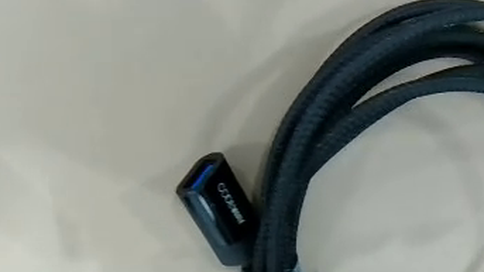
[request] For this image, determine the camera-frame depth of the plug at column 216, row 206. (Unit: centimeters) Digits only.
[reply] 14
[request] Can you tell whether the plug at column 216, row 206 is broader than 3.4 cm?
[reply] nope
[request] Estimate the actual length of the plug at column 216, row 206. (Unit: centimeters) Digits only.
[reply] 3
